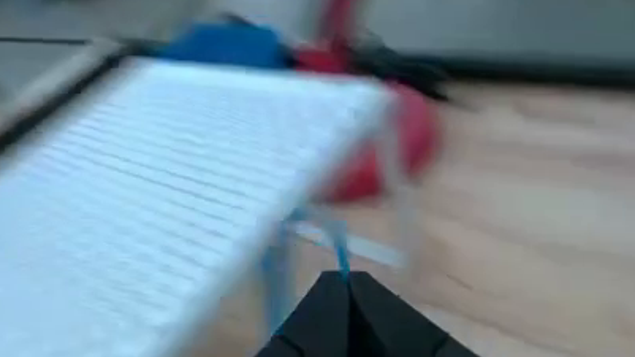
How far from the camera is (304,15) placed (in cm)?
293.5

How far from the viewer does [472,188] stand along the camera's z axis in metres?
0.393

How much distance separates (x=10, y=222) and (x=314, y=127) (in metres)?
0.174

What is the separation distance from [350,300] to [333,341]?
0.017 metres

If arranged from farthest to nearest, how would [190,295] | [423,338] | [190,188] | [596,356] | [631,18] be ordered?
[631,18] > [596,356] > [190,188] > [190,295] > [423,338]

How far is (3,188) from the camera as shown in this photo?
30.4 centimetres

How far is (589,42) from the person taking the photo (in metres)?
1.963

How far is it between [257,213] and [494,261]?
18.7cm

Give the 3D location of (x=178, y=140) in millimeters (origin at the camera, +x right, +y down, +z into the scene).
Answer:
(-79, -21, 290)

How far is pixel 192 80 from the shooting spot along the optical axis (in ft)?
1.133

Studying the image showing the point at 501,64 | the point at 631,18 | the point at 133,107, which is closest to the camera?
the point at 133,107

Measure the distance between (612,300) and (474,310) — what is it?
0.075 metres

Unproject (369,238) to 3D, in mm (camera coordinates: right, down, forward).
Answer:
(38, 45, 381)

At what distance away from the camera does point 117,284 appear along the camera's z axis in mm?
212

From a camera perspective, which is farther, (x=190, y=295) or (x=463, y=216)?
(x=463, y=216)

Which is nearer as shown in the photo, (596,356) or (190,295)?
(190,295)

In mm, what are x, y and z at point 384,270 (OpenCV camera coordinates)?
(46, 64, 356)

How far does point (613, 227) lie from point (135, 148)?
301 mm

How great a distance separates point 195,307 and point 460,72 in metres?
0.386

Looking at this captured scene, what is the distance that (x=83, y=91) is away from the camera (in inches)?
28.25

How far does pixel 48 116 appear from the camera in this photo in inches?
26.95

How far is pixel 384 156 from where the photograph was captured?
0.975ft

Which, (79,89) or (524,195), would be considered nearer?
(524,195)
